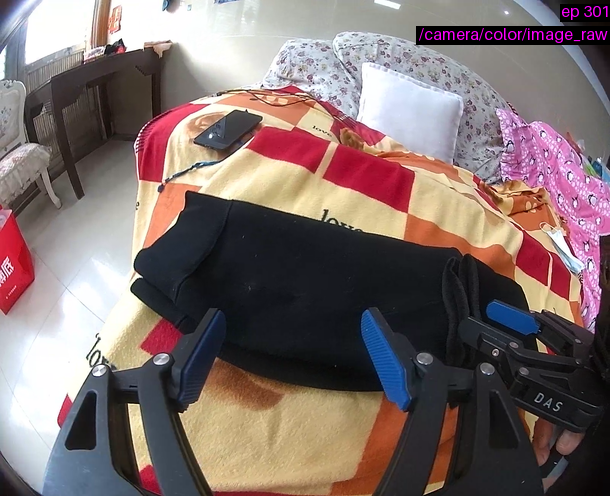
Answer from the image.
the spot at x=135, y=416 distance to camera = 4.1 in
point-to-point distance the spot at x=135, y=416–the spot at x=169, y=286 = 4.0 in
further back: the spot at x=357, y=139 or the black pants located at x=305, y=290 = the spot at x=357, y=139
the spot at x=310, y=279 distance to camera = 7.3 in
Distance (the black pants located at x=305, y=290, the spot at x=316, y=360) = 2.2 in
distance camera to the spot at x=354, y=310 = 6.9 in
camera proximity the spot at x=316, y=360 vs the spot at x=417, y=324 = the spot at x=316, y=360
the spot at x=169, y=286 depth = 5.9 in
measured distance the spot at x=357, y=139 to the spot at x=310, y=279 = 23.4 in
